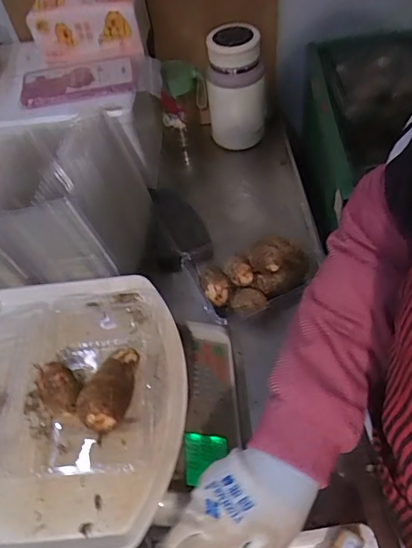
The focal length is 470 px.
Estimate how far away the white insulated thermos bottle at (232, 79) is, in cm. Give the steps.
Endpoints: (233, 22), (237, 151)
Actual span ~ 21.8 cm
Span in the image = sqrt((237 - 233)**2 + (151 - 22)**2) = 129 px
Distance from the camera = focal length * actual span / span in the image = 470 * 21.8 / 129 = 79.4 cm
